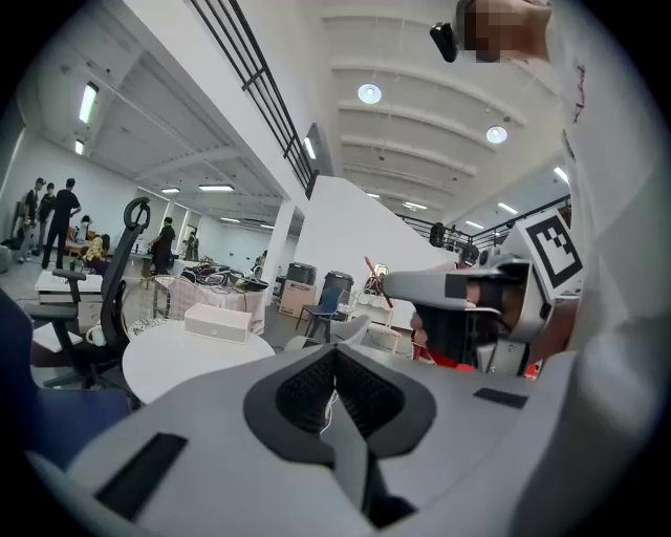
The estimated distance from the surface at column 272, row 162 to the surface at column 299, row 155 is 4.7 ft.
From where the picture was taken, the surface at column 255, row 162 is about 6.5 ft away.
The distance between the lens and the surface at column 379, row 319 is 11.4 ft.
